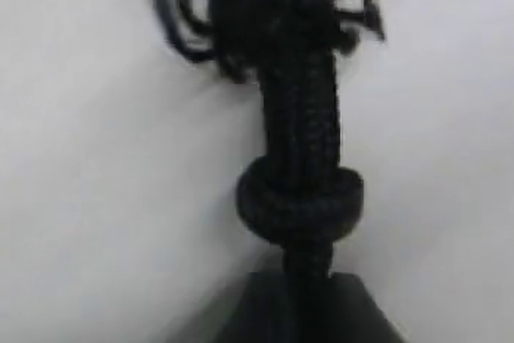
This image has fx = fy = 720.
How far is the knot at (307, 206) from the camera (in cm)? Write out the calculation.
Actual span ~ 2.0 cm
Edges: (237, 197), (360, 213)
Apparent span = sqrt((360 - 237)**2 + (213 - 197)**2) = 124 px
Depth = focal length * actual span / apparent span = 720 * 2.0 / 124 = 11.6 cm
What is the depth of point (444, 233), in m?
0.132
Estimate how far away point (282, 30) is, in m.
0.116
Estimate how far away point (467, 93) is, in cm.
13.3
